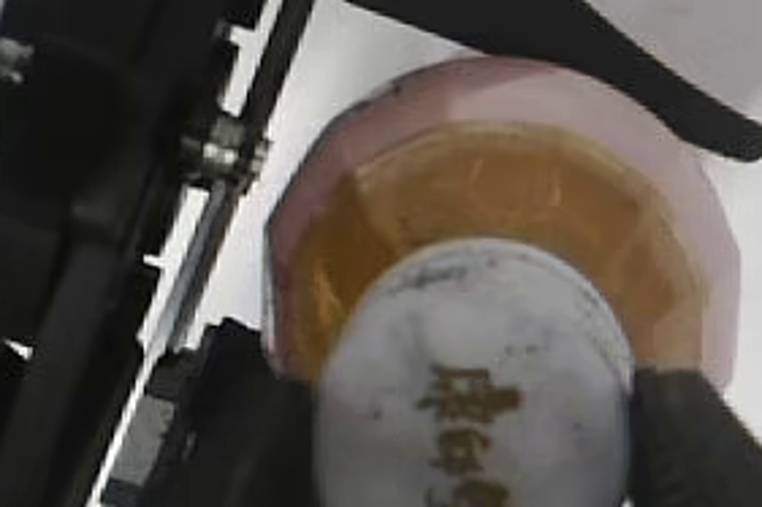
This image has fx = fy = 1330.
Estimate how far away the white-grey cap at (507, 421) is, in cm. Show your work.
True size ~ 2.7 cm
Edges: (315, 416), (627, 425)
Size in pixels = sqrt((627 - 315)**2 + (425 - 416)**2) = 312 px
Depth = focal length * true size / size in pixels = 1330 * 2.7 / 312 = 11.5 cm
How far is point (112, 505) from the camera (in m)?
0.193
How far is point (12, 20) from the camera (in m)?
0.160
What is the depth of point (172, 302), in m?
0.193
